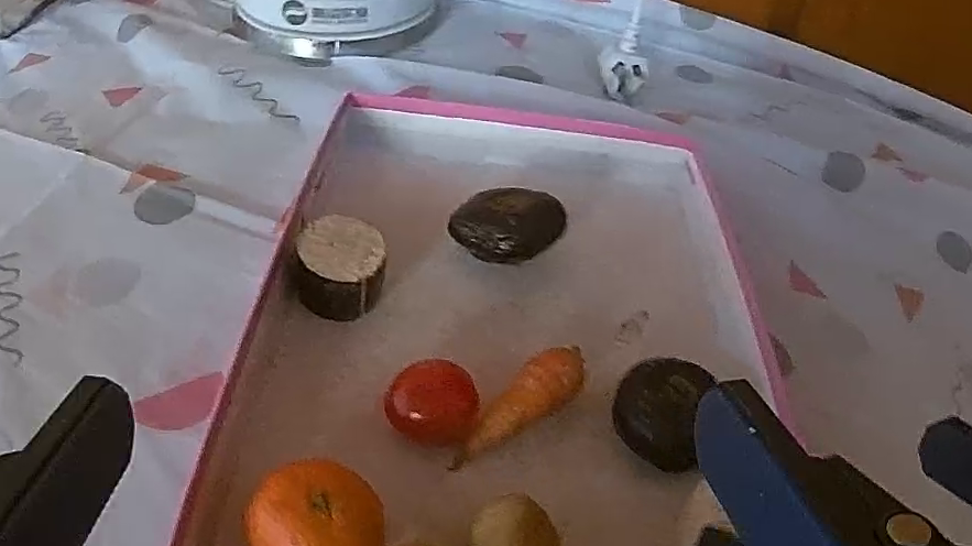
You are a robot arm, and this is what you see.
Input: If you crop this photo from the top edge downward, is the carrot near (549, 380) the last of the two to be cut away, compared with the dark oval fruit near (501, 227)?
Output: yes
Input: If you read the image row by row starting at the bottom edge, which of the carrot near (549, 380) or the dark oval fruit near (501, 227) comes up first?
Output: the carrot
